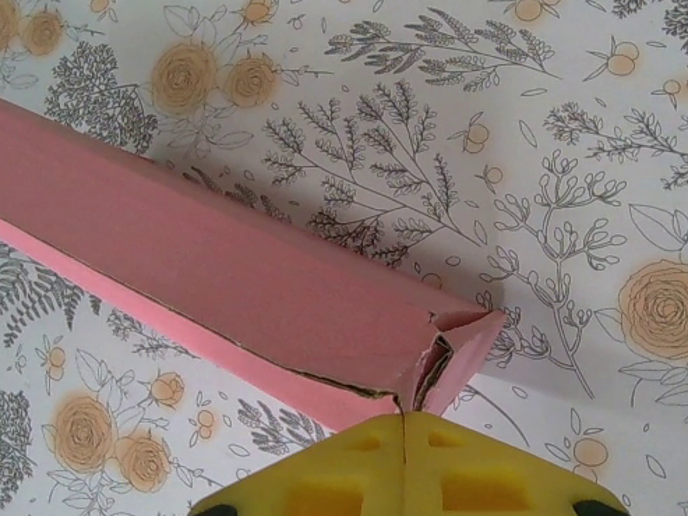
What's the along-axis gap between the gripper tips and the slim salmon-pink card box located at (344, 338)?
24 mm
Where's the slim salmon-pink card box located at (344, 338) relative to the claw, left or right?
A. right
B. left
B.
